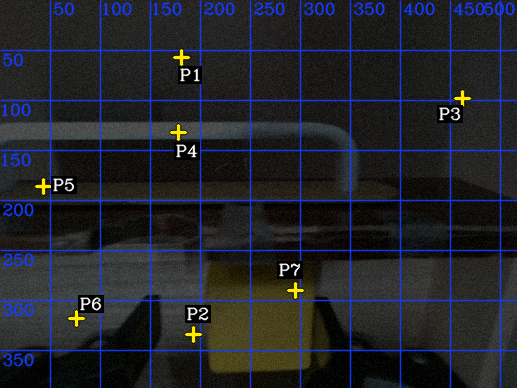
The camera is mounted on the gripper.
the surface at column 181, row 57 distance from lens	25.9 centimeters.
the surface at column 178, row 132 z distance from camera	13.1 centimeters.
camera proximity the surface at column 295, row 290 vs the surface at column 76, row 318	The surface at column 295, row 290.
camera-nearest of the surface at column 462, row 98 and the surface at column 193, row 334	The surface at column 193, row 334.
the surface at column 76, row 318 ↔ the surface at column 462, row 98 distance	35.1 centimeters.
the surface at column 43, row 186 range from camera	14.8 centimeters.
